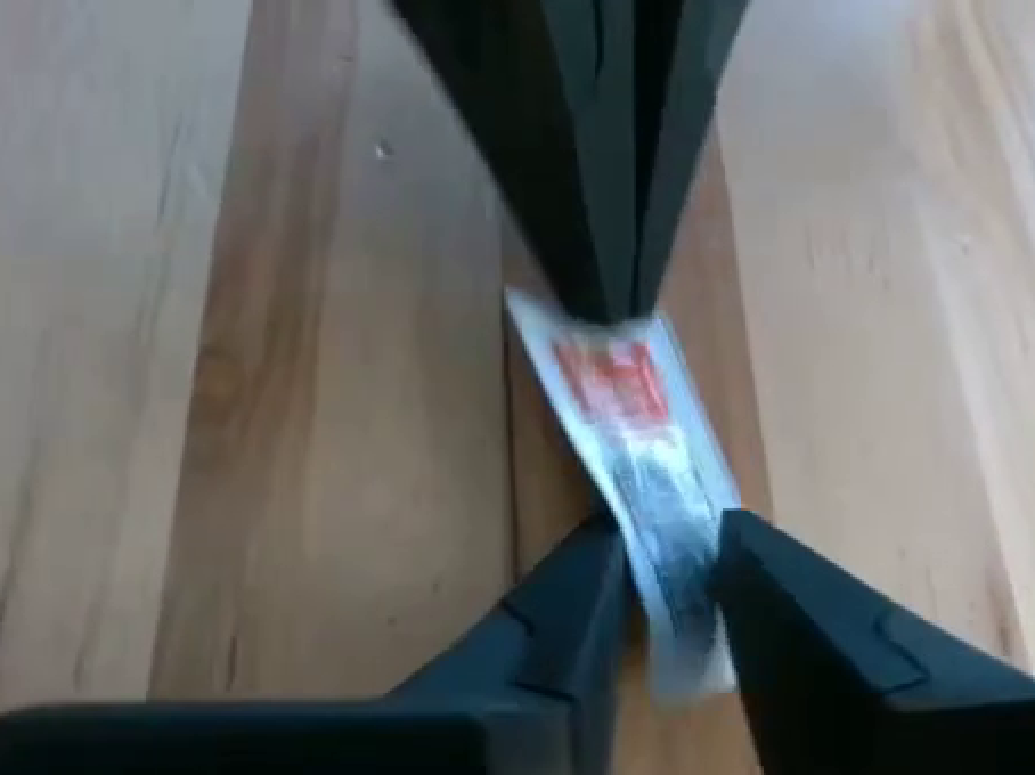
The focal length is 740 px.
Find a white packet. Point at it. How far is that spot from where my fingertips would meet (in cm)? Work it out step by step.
Where the fingertips would meet: at (673, 537), depth ~ 10.9 cm
White packet: at (612, 368), depth ~ 8.9 cm
Forward = object depth - fingertip depth = 8.9 - 10.9 = -2.0 cm
Right of the fingertips ~ -0.9 cm
Down from the fingertips ~ -2.4 cm
Straight-line distance = sqrt(forward**2 + right**2 + down**2) = sqrt((-2.0)**2 + (-0.9)**2 + (-2.4)**2) = 3.3 cm
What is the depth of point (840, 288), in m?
0.108
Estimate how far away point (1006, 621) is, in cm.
10.2
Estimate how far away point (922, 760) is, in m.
0.051
